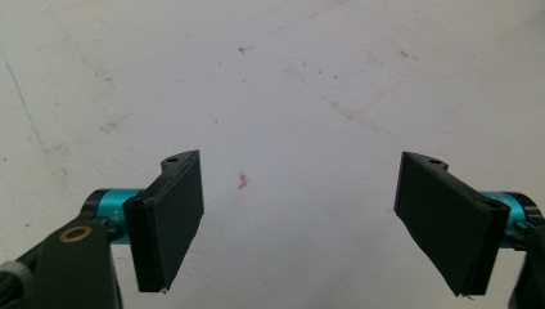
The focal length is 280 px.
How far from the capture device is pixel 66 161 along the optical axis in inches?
7.12

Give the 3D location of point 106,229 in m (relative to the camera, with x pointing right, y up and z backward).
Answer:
(-0.040, -0.018, -0.066)

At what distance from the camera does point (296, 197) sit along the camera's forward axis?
166mm

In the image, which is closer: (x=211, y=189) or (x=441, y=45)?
(x=211, y=189)

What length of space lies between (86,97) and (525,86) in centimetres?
35.0

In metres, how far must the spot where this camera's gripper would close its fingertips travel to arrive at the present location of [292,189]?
0.058

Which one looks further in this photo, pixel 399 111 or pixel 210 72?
pixel 210 72

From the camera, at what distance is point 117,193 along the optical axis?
3.12 inches

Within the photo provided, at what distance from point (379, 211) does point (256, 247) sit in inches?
2.90

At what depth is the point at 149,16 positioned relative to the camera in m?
0.289

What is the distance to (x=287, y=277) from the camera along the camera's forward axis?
140 millimetres

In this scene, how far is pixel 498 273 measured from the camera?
0.464ft

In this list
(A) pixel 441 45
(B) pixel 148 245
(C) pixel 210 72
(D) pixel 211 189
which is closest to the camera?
(B) pixel 148 245

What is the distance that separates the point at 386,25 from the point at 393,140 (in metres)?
0.152

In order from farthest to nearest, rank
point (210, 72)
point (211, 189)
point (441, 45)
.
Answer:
point (441, 45)
point (210, 72)
point (211, 189)

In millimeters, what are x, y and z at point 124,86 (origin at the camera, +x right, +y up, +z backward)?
(-120, 55, -224)

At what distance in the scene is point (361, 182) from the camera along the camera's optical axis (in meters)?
0.172

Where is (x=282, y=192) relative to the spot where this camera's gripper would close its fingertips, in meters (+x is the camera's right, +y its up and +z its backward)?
(-0.004, -0.015, -0.055)

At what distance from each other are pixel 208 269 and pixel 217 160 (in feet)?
0.223

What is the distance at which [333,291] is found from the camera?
137mm

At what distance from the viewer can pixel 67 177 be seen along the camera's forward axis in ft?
0.571

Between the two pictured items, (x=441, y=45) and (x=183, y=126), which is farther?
(x=441, y=45)

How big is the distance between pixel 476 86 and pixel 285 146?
6.59 inches

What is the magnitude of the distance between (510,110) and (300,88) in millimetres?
160

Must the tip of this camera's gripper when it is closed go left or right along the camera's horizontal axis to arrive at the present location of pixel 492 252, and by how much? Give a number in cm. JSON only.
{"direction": "right", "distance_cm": 4.3}

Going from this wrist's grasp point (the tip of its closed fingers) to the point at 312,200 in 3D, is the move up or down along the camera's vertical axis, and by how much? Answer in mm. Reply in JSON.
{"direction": "down", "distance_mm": 19}

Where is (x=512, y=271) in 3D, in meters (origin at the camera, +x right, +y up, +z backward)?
(0.123, -0.060, -0.142)
